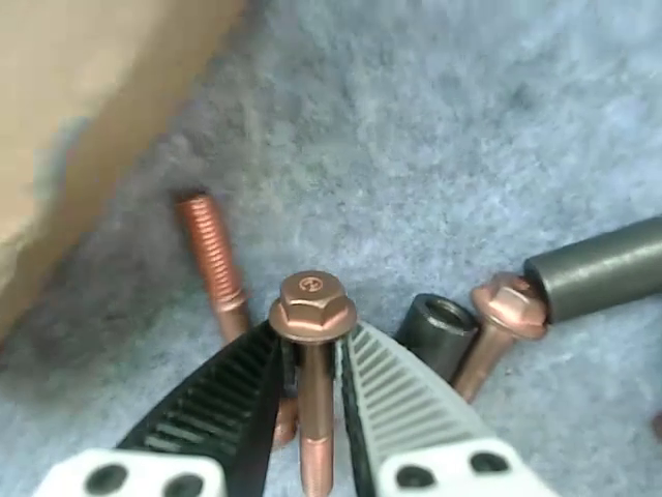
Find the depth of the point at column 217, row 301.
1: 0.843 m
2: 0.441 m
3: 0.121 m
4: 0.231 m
3: 0.121 m

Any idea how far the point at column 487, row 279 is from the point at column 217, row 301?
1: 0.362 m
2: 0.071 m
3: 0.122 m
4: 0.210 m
2: 0.071 m

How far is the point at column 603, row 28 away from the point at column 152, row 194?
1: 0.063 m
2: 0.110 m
2: 0.110 m

